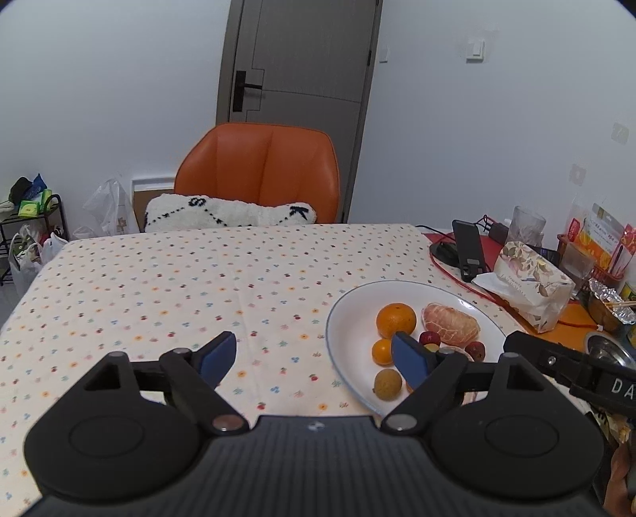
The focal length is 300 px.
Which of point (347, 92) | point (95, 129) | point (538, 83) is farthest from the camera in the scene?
point (347, 92)

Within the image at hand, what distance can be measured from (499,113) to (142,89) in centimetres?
164.2

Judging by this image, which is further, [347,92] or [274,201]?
[347,92]

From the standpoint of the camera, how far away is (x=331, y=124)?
1.604 meters

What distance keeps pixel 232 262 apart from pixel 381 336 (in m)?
0.227

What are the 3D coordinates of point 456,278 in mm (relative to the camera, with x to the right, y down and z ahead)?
(224, 21, 431)

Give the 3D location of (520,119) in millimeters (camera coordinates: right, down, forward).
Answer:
(668, -476, 706)

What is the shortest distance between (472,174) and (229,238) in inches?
36.41

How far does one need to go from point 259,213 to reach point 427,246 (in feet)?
1.349

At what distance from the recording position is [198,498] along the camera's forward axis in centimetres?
3.5

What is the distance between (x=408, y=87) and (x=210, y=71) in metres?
1.020

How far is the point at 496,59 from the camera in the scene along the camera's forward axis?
2.351ft

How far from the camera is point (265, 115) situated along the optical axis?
4.801ft

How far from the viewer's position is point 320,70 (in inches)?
55.40

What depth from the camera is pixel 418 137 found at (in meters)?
1.222

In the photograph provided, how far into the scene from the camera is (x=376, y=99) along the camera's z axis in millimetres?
1492

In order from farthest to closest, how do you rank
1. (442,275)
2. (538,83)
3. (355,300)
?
(538,83), (442,275), (355,300)

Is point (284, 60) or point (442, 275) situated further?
point (284, 60)

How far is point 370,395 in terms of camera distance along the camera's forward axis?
0.230 meters

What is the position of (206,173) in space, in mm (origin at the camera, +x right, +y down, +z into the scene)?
(-304, -257, 759)

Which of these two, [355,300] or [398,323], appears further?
[355,300]

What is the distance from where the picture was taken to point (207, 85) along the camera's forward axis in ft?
4.178

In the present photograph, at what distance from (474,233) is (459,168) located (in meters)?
0.686
